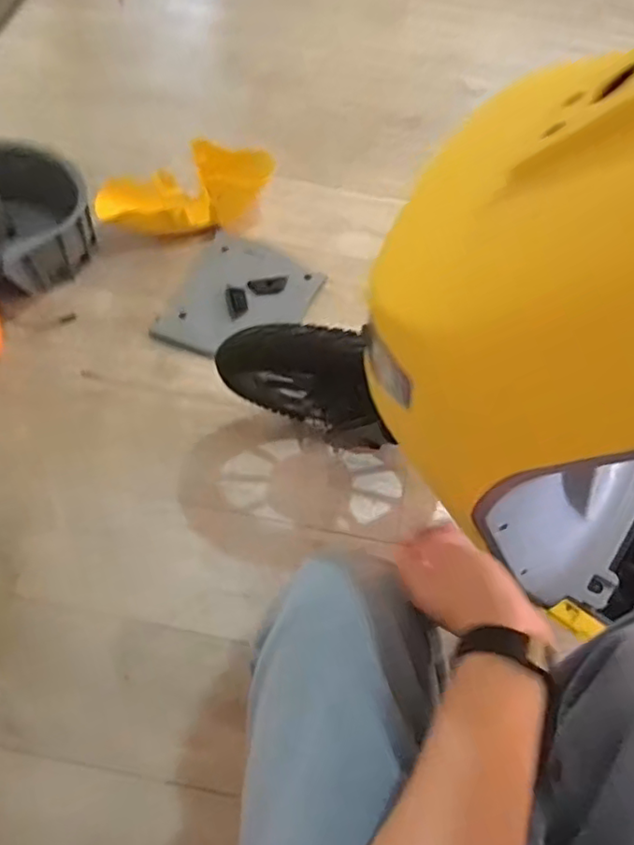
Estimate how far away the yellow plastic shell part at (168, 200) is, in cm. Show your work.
Opposite edges: (94, 199), (273, 173)
True size ≈ 35.7 cm
Size in pixels = sqrt((273 - 94)^2 + (199 - 173)^2) = 181 px
Focal length ≈ 620 px
Depth = focal length * true size / size in pixels = 620 * 35.7 / 181 = 122.3 cm
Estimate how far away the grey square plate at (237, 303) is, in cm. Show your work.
Opposite edges: (272, 246), (206, 356)
True size ≈ 24.6 cm
Size in pixels = sqrt((272 - 206)^2 + (356 - 246)^2) = 128 px
Depth = focal length * true size / size in pixels = 620 * 24.6 / 128 = 119.2 cm
